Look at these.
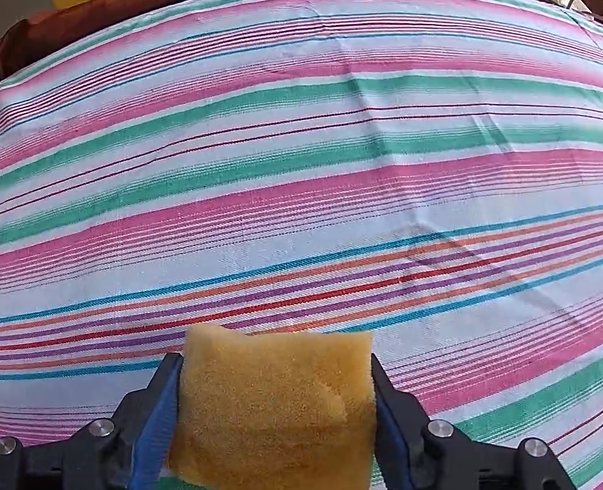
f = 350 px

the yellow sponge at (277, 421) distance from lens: 9 cm
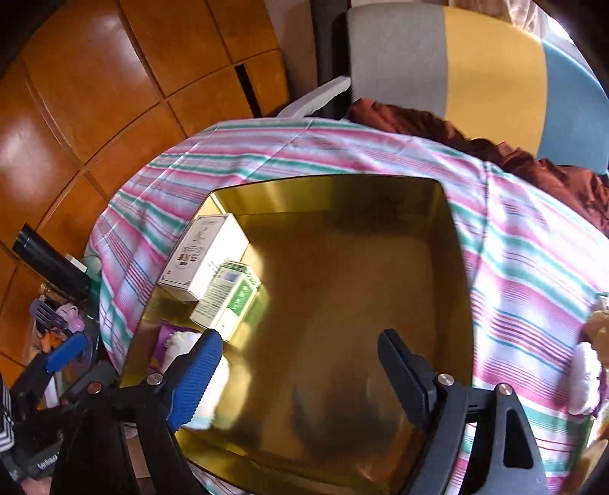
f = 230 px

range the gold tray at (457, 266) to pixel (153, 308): 28 cm
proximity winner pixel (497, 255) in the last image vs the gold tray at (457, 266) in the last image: the gold tray at (457, 266) in the last image
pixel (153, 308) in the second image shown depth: 21 cm
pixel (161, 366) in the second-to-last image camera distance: 10 cm
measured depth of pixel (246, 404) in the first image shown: 9 cm
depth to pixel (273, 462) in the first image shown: 8 cm
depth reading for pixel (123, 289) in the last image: 29 cm
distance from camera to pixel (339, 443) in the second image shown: 14 cm
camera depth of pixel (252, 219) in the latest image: 30 cm
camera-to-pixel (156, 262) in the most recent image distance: 31 cm
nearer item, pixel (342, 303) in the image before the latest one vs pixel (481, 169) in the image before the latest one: pixel (342, 303) in the image before the latest one
